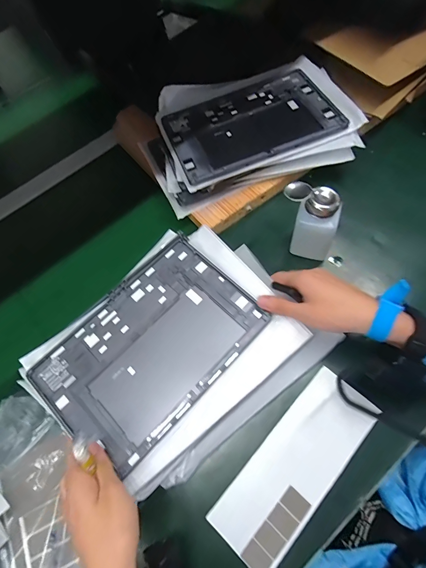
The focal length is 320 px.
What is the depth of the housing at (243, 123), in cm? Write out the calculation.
Opposite edges: (172, 157), (326, 97)
Physical size ≈ 26.6 cm
Size in the image = √((326 − 172)² + (157 − 97)²) = 165 px
Depth = focal length × physical size / size in the image = 320 × 26.6 / 165 = 51.6 cm
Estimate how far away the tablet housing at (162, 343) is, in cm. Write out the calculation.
Opposite edges: (225, 275), (70, 434)
Physical size ≈ 27.2 cm
Size in the image = √((225 − 70)² + (434 − 275)²) = 222 px
Depth = focal length × physical size / size in the image = 320 × 27.2 / 222 = 39.2 cm
